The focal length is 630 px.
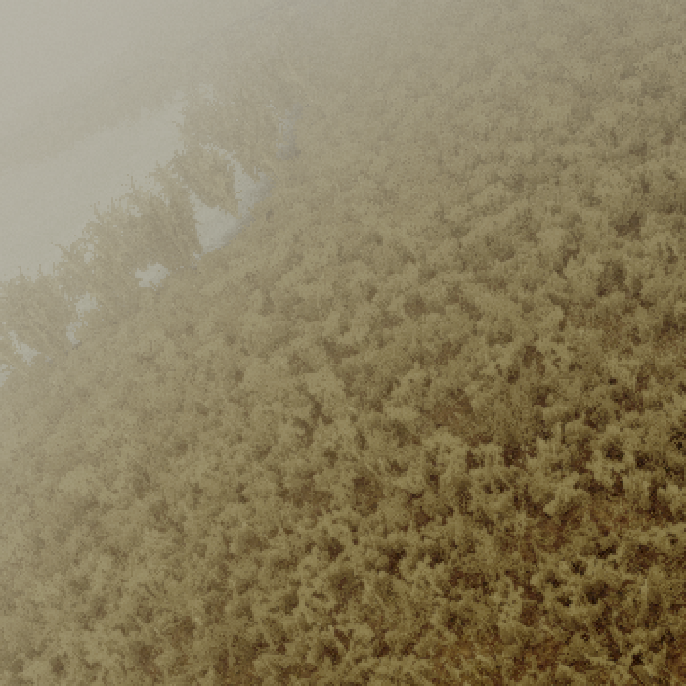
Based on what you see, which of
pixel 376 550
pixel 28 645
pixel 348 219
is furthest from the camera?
pixel 348 219

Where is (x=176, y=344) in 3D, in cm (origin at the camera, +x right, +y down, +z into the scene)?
(-366, 3, 1330)

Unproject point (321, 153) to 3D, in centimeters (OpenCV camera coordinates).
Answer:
(-68, -536, 1747)

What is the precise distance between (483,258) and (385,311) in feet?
6.35

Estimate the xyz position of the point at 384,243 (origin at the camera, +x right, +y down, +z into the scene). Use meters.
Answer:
(0.73, -1.94, 12.15)

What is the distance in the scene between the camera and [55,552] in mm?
9811

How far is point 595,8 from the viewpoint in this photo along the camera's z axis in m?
16.0

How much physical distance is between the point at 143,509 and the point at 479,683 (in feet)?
18.3

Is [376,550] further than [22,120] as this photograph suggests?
No

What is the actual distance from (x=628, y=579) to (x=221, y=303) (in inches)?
373

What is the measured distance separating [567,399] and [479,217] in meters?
4.47

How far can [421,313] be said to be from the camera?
36.8ft

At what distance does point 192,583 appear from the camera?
839 centimetres

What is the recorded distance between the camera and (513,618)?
695 centimetres

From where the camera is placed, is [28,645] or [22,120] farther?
[22,120]

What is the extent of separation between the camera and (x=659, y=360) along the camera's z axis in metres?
8.48

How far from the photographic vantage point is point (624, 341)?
906 cm

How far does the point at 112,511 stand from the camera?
33.0 feet

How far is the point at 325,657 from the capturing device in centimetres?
684

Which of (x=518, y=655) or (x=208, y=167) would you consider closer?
(x=518, y=655)

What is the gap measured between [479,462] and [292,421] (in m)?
3.01

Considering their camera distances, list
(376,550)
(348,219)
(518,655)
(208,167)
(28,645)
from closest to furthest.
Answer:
(518,655) → (376,550) → (28,645) → (348,219) → (208,167)
